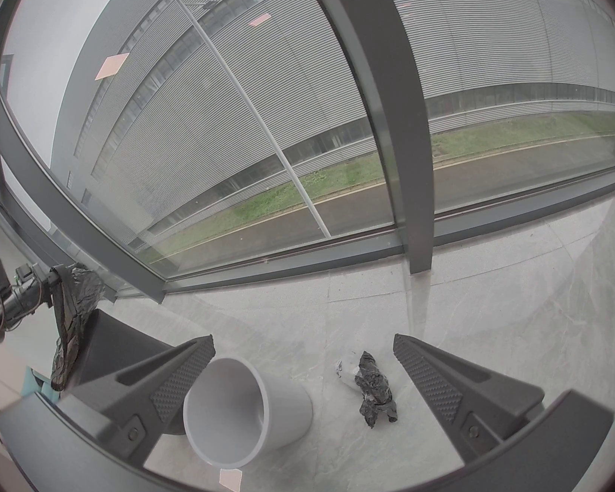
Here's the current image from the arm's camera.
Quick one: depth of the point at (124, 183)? about 0.556 m
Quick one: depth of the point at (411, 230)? about 0.401 m
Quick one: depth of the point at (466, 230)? about 0.483 m
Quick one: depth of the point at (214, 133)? about 0.428 m
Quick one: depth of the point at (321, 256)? about 0.676 m
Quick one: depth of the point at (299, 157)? about 0.471 m
